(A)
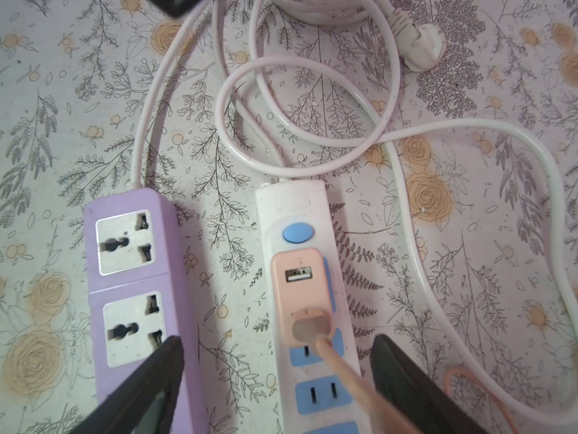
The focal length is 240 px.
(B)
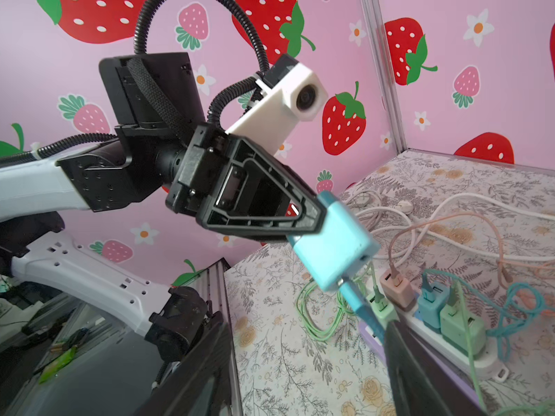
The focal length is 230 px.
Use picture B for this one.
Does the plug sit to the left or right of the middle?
Right.
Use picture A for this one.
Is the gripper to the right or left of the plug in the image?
Left.
